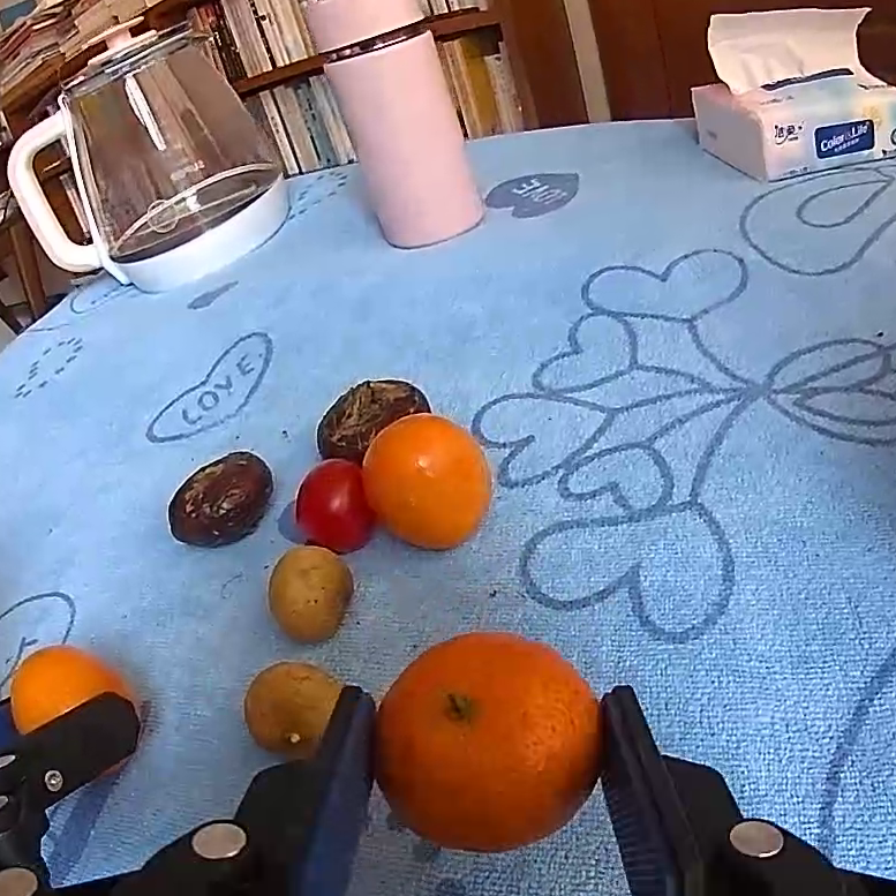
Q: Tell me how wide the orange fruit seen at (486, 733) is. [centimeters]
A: 3.6 centimetres
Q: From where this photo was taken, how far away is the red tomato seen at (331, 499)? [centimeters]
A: 21.6 centimetres
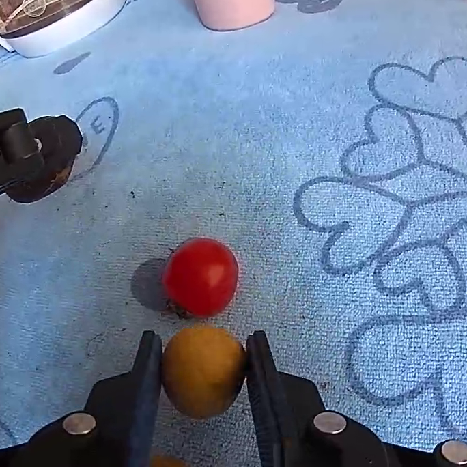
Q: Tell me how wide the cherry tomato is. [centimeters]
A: 2.6 centimetres
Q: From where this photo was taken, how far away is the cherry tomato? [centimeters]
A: 14.7 centimetres
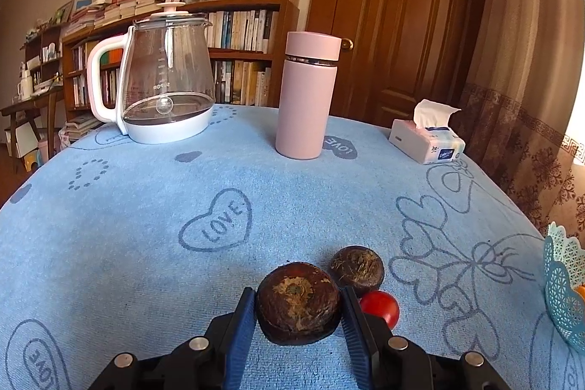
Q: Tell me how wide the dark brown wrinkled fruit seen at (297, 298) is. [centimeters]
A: 3.6 centimetres
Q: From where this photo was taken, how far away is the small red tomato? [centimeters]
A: 14.9 centimetres
